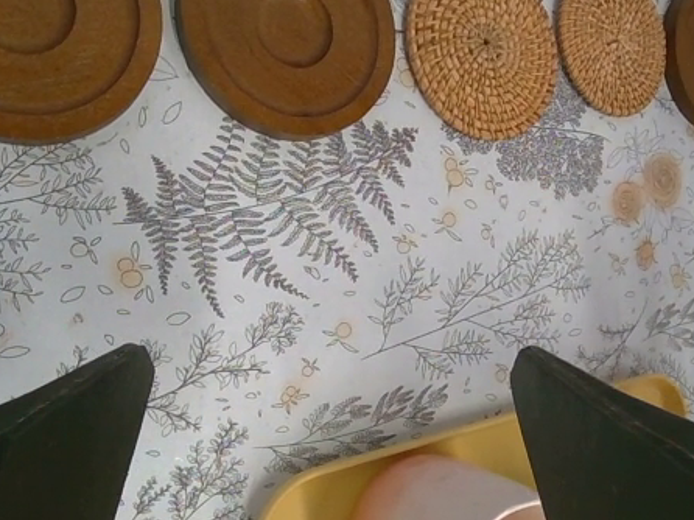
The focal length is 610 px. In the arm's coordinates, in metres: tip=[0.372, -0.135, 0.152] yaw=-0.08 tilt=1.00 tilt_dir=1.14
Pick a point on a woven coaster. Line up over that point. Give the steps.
Woven coaster: at (481, 44)
Where the gripper would land: (191, 332)
Gap right in the image ≈ 0.157 m
Gap up in the image ≈ 0.159 m
Image right, in the arm's axes = (cos(yaw), sin(yaw)) = (cos(-0.08), sin(-0.08)) = (0.997, -0.080)
Image up, in the arm's axes = (-sin(yaw), cos(yaw)) = (0.080, 0.997)
Move = gap right × image right + gap up × image up = 0.157 × (0.997, -0.080) + 0.159 × (0.080, 0.997) = (0.169, 0.146) m
New position = tip + move = (0.372, -0.135) + (0.169, 0.146) = (0.541, 0.011) m
Length of the move = √(0.169² + 0.146²) = 0.223 m
Already lined up (within 0.02 m)? 0.223 ≥ 0.02, so no
